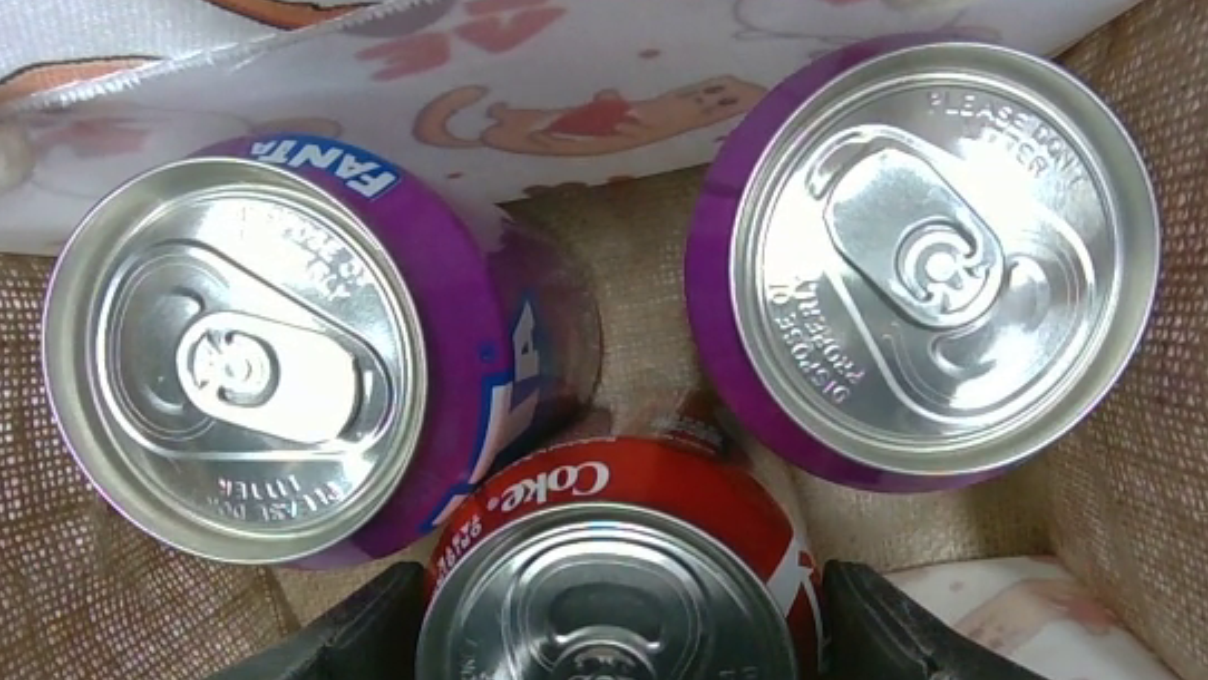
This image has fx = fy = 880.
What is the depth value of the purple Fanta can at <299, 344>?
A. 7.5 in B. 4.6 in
B
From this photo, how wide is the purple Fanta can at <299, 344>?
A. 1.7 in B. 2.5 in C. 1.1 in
B
